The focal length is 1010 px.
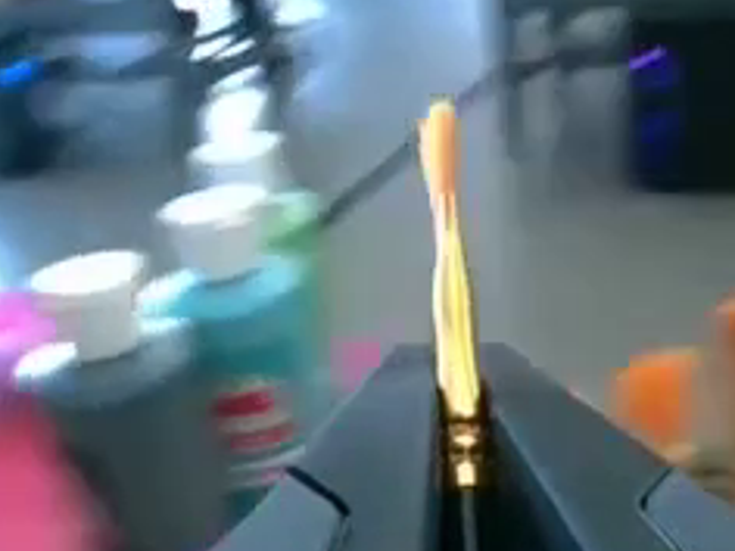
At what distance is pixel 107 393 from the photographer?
28.4cm

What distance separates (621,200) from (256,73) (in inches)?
76.03

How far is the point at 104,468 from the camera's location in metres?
0.292

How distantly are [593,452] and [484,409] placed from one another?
1.4 cm

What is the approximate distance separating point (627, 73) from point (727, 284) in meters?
0.663

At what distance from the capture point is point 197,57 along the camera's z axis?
12.421ft

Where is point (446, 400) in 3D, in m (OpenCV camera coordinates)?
(0.007, 0.011, 0.092)

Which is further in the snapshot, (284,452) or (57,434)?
(284,452)

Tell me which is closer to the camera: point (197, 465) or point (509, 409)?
point (509, 409)

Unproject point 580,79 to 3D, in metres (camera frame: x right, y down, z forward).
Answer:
(0.763, -0.704, 3.593)

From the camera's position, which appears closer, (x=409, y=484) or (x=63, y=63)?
(x=409, y=484)

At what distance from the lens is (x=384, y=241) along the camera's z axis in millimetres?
2747

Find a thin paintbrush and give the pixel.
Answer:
(446, 294)

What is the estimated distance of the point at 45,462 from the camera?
19.73 inches

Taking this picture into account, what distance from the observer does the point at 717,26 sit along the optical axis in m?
2.480

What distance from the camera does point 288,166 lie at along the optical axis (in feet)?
11.085

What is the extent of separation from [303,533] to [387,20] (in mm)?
5045

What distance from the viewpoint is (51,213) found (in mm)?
3299
